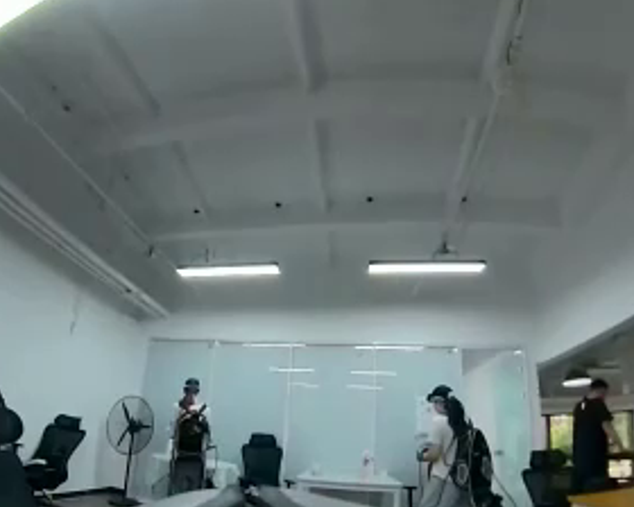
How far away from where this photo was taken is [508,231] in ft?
14.122

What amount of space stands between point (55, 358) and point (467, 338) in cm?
507.1

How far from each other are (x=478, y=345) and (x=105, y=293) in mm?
5022

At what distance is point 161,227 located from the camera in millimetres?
4340

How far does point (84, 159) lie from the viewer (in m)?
3.222

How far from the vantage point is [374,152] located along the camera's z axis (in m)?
3.480

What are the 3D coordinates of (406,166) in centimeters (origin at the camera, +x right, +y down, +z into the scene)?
(92.9, -90.9, 362.4)

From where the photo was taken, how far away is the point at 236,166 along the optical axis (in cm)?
362.0

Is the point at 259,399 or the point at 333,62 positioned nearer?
the point at 333,62

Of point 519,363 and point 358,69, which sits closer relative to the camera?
point 358,69

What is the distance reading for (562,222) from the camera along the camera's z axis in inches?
151.76

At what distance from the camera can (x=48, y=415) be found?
2690 millimetres

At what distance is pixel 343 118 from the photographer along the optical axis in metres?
2.935

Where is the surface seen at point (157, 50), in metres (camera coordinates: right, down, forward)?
(-1.193, -1.683, 2.448)

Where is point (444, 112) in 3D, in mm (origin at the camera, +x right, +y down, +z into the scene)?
(1089, -1205, 2885)

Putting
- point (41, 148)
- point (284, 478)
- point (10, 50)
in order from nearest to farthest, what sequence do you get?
1. point (10, 50)
2. point (41, 148)
3. point (284, 478)

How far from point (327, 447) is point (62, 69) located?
189.73 inches

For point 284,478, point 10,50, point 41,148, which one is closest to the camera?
point 10,50

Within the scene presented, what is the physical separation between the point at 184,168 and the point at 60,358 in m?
2.599

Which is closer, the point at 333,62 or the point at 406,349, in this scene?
the point at 333,62

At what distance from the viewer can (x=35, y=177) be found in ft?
9.370

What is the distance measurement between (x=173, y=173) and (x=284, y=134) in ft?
4.426

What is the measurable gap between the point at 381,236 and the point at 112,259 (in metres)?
3.541
